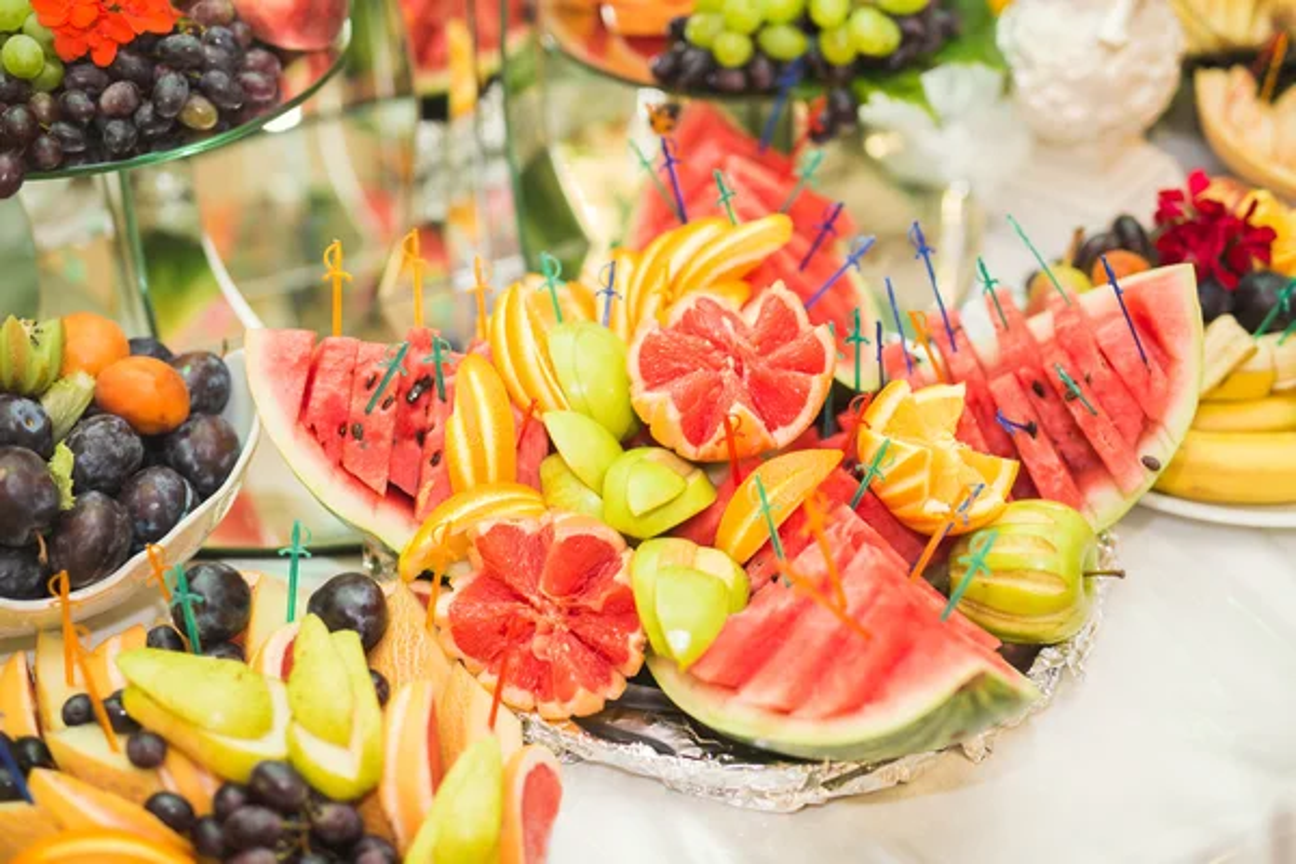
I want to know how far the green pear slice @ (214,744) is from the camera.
Roughly 95.9 cm.
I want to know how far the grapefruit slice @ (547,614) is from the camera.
Depth: 108.3 cm.
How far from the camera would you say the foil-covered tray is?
107.4 cm.
